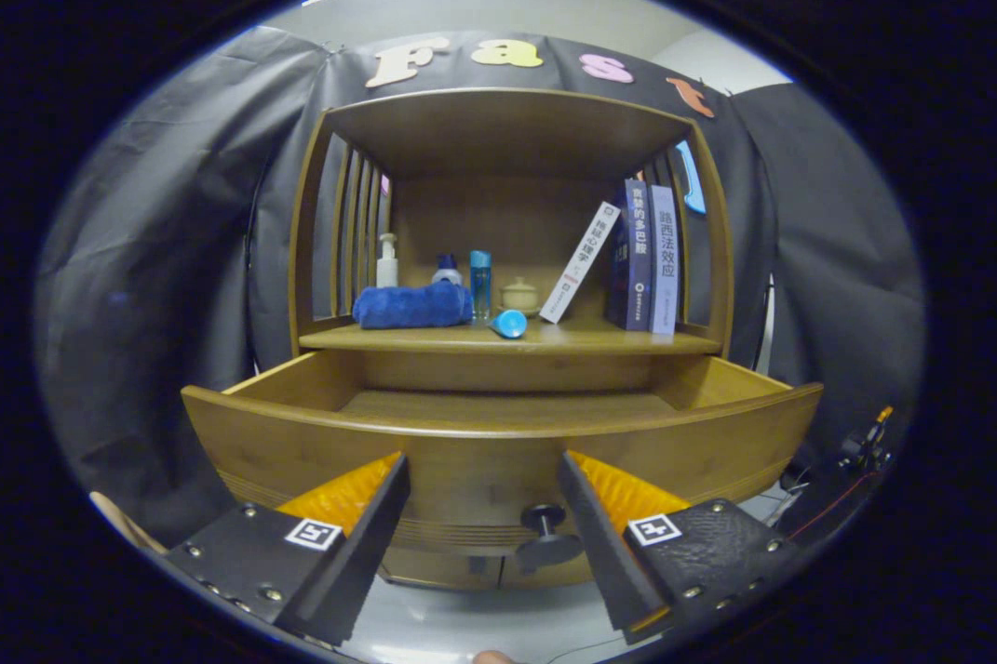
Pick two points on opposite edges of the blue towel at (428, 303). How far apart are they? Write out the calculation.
Actual size ≈ 16.7 cm
Edge pixels: (353, 307), (471, 301)
Size in the image = √((471 − 353)² + (307 − 301)²) = 118 px
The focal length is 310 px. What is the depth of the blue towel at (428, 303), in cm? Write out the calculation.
Depth = focal length × actual size ÷ size in the image = 310 × 16.7 ÷ 118 = 43.9 cm
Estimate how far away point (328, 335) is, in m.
0.349
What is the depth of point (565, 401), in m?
0.415
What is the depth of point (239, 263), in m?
0.523
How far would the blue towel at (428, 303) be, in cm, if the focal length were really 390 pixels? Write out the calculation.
Depth = focal length × actual size ÷ size in the image = 390 × 16.7 ÷ 118 = 55.2 cm
